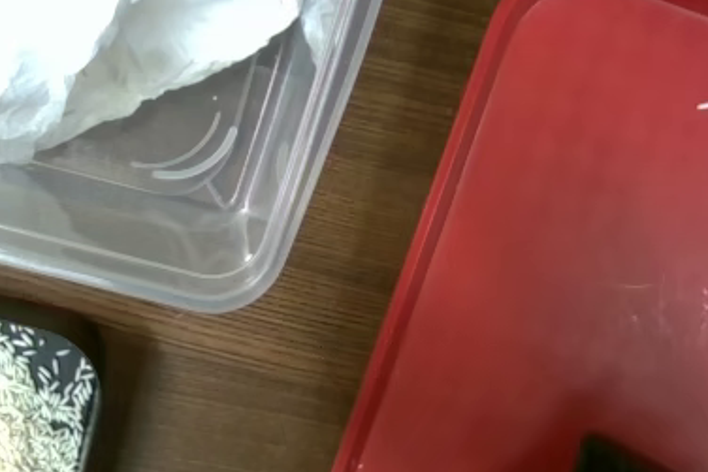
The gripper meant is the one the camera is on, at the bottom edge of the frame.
- tool tip to the red tray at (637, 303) along axis: 16.3 cm
- the red tray sideways distance from gripper: right: 16.1 cm
